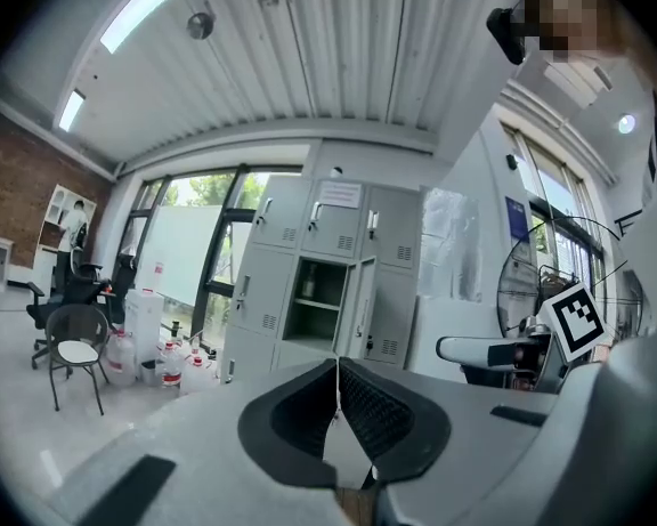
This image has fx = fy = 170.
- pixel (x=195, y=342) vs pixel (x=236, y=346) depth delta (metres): 0.53
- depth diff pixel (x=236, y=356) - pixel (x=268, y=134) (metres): -0.79
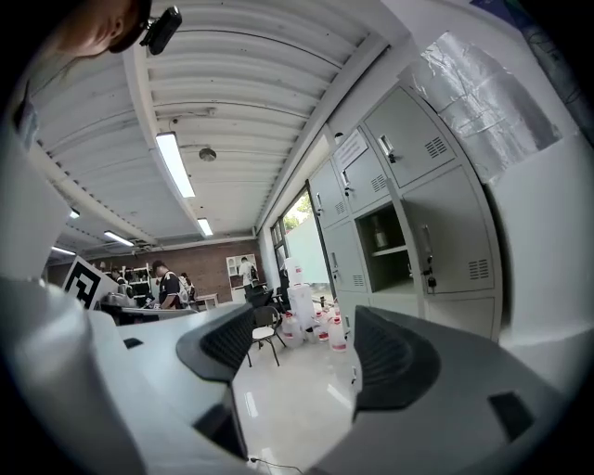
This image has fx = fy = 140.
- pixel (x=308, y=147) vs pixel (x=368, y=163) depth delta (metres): 1.13
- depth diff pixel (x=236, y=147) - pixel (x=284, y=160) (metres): -0.52
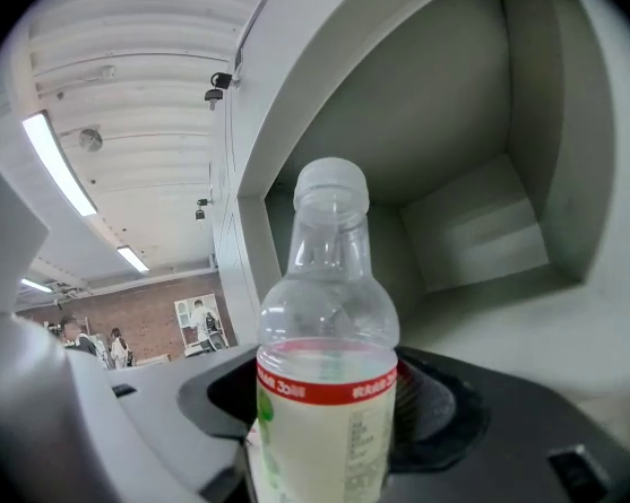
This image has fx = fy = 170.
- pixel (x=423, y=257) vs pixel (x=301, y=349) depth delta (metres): 0.31
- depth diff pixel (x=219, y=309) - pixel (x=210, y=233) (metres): 0.70
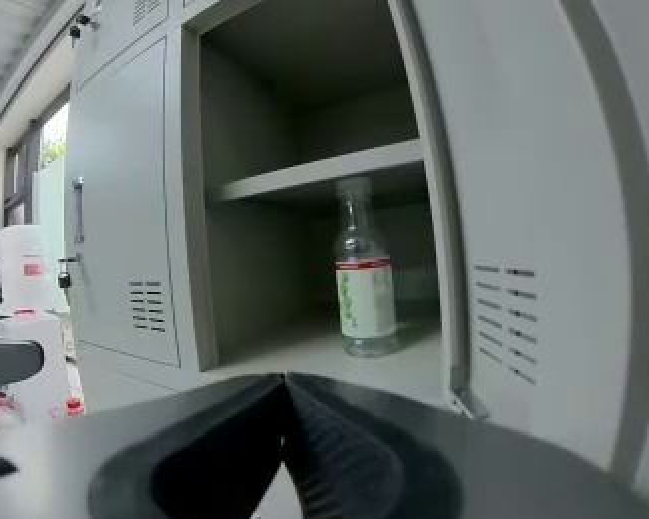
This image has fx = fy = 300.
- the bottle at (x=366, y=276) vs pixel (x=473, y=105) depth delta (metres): 0.16
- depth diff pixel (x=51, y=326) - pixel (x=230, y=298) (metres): 0.78
